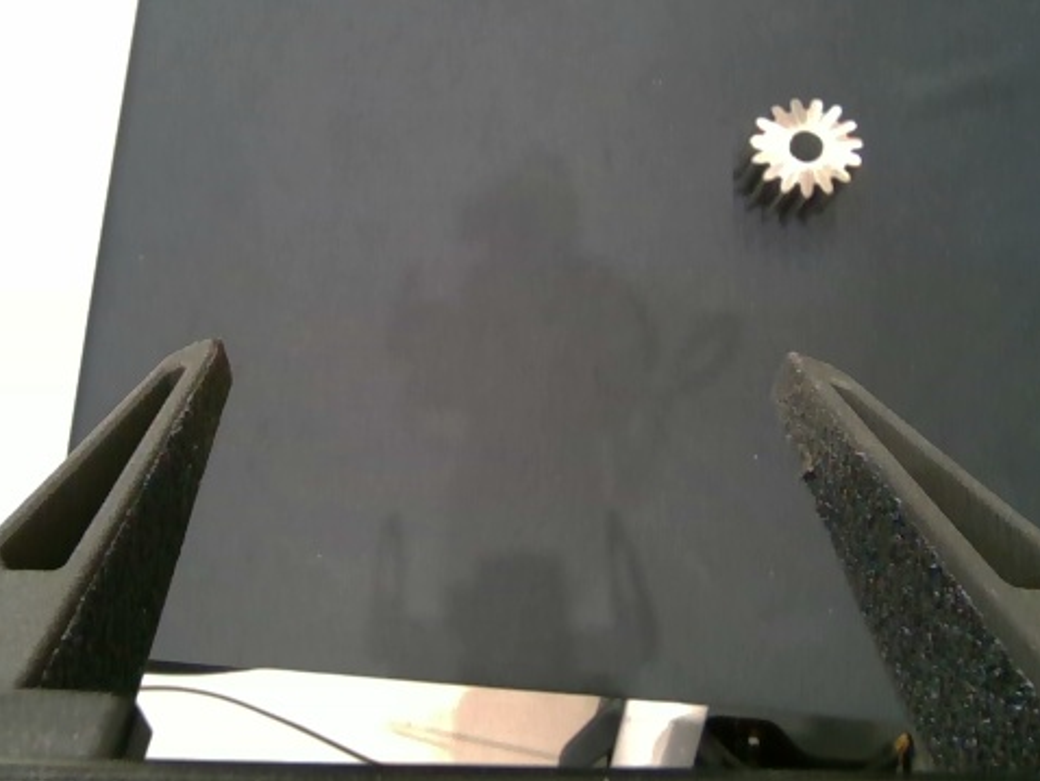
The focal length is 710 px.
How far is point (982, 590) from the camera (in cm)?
7.7
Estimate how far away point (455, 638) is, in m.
0.34
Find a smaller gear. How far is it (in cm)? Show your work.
Position in the image: (803, 149)
Edges: (753, 137), (850, 176)
Apparent span = sqrt((850 - 753)^2 + (176 - 137)^2) = 105 px
Real span ≈ 4.8 cm
Depth = focal length * real span / apparent span = 710 * 4.8 / 105 = 32.5 cm
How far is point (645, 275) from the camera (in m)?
0.36
